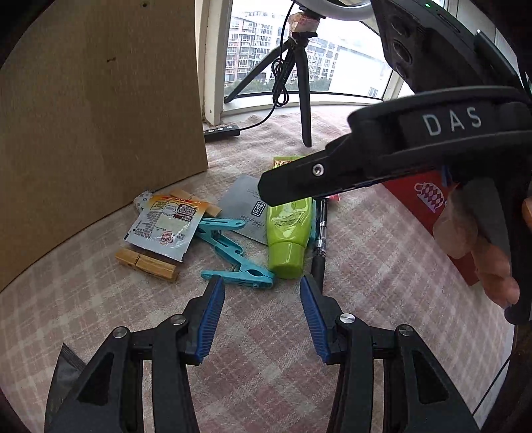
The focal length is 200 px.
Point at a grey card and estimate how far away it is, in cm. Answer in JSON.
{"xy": [241, 202], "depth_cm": 20.2}
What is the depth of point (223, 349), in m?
0.122
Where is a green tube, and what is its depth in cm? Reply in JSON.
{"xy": [289, 221], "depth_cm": 16.8}
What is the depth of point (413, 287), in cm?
16.8
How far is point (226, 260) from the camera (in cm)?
16.5
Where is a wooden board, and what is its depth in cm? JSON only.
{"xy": [120, 85], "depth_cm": 11.3}
